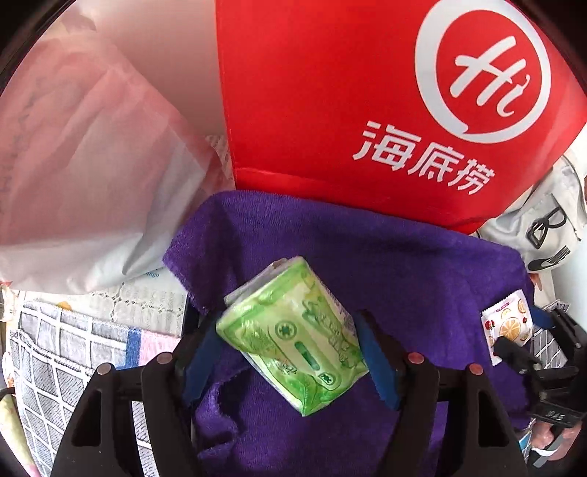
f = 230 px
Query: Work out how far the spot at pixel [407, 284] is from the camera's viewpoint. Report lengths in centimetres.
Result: roughly 16.1 centimetres
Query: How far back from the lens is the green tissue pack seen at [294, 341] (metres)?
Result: roughly 0.098 metres
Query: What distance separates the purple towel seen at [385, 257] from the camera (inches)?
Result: roughly 6.4 inches
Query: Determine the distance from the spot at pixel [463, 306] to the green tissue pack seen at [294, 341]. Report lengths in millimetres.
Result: roughly 171 millimetres
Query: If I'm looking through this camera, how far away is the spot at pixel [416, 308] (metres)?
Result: roughly 0.156 metres
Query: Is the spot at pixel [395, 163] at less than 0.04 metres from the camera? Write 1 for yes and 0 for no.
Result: 0
